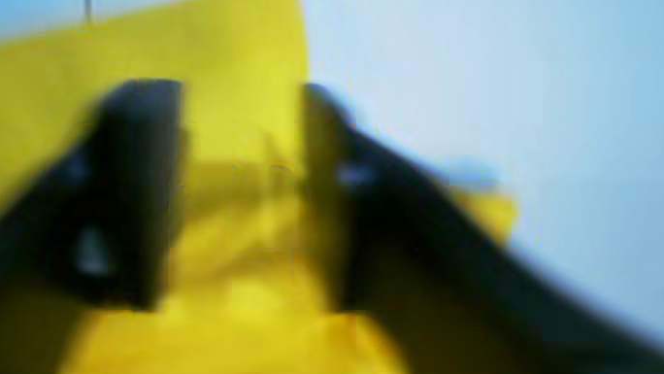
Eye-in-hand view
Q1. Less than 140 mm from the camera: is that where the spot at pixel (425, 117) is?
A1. no

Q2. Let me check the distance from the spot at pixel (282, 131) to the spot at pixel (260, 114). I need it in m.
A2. Roughly 0.010 m in a straight line.

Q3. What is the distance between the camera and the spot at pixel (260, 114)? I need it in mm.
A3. 195 mm or so.

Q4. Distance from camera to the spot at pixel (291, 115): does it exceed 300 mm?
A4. no

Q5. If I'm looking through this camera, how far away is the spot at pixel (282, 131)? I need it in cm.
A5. Roughly 19.7 cm from the viewpoint.

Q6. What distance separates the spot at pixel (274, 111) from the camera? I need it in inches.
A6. 7.7 in.

